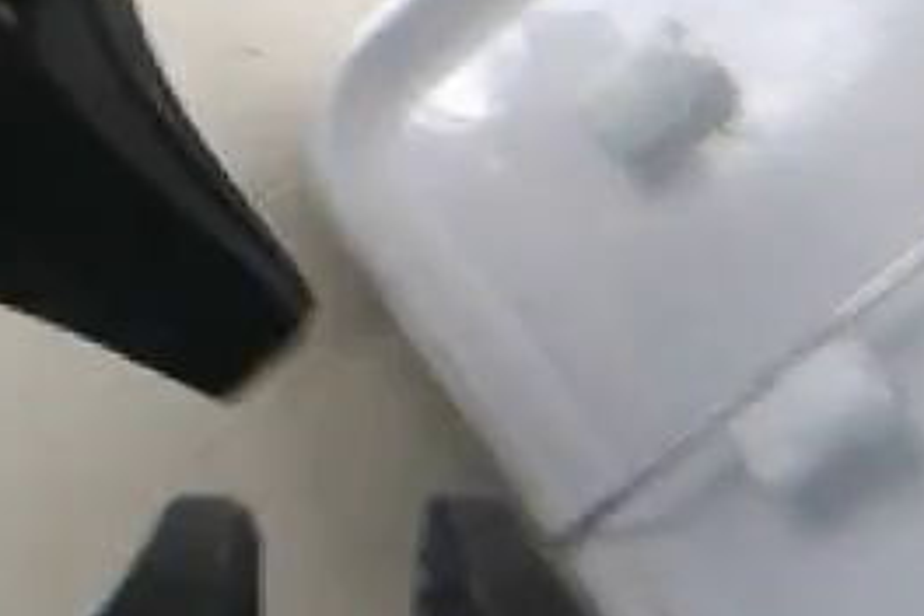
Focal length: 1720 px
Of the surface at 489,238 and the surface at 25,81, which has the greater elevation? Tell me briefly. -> The surface at 25,81 is higher.
